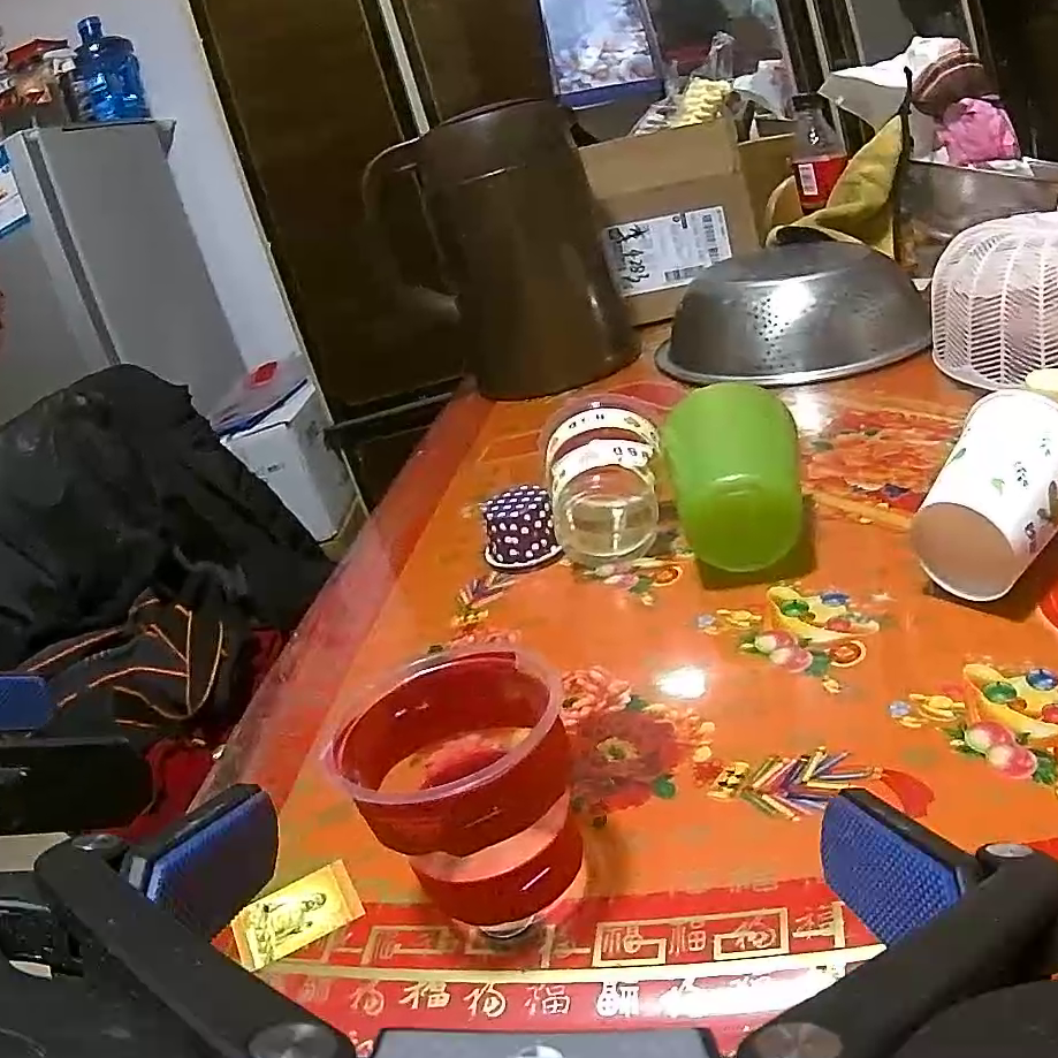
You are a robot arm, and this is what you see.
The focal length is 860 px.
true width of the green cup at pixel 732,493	60 mm
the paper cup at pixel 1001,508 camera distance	300 mm
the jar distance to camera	422 mm
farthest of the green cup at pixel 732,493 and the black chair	the black chair
